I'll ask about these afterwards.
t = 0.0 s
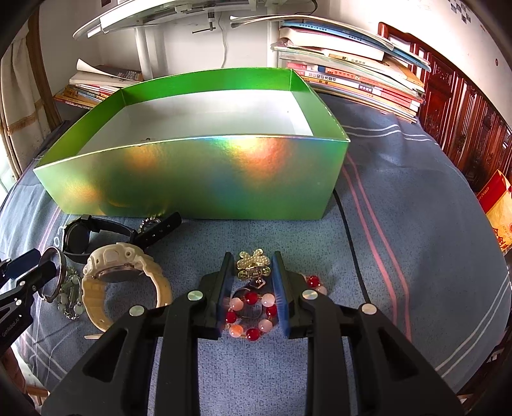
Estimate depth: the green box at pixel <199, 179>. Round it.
0.12 meters

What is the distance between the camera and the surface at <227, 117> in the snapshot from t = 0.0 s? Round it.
0.26 meters

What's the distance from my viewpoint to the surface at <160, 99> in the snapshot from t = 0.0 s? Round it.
0.25 meters

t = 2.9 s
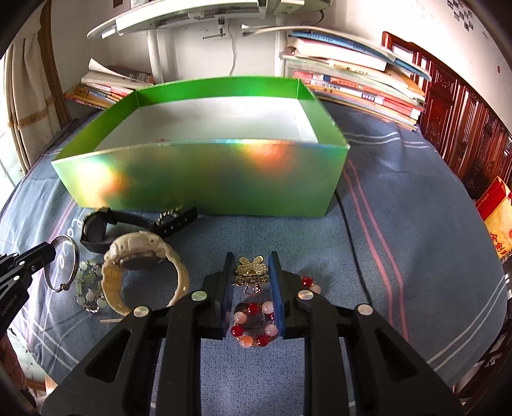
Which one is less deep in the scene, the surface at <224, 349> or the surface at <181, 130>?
the surface at <224, 349>

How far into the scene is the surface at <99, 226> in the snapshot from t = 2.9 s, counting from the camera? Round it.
0.14 meters

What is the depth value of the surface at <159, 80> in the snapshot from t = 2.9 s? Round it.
0.43 meters

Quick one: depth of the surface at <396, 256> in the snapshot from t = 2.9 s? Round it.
0.14 meters

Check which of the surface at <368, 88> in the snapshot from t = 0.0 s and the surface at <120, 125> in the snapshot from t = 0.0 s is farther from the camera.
the surface at <368, 88> in the snapshot from t = 0.0 s

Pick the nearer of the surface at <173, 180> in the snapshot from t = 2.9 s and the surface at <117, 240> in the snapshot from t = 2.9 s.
the surface at <117, 240> in the snapshot from t = 2.9 s

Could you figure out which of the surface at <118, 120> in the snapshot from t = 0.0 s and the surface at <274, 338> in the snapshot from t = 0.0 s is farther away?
the surface at <118, 120> in the snapshot from t = 0.0 s

